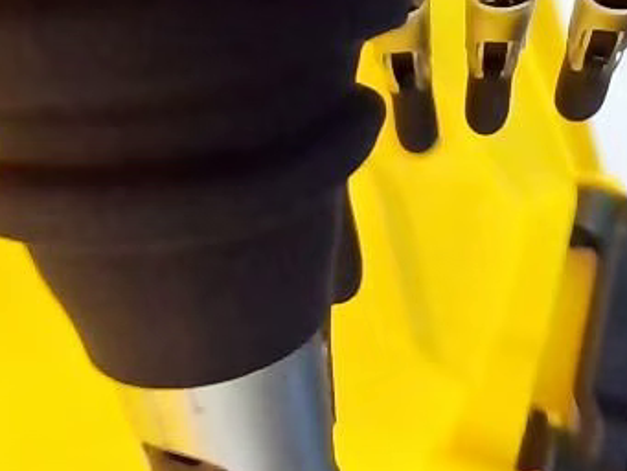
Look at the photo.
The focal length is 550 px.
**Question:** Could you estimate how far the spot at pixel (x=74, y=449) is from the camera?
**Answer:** 16.3 centimetres

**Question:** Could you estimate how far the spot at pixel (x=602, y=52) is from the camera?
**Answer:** 13.4 centimetres

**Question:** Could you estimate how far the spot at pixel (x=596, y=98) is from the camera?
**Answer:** 15.1 centimetres

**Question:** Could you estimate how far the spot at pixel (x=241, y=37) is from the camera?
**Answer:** 4.8 centimetres

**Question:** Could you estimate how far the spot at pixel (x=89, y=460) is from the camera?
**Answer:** 16.3 centimetres

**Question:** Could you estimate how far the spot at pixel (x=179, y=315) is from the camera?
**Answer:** 5.9 centimetres

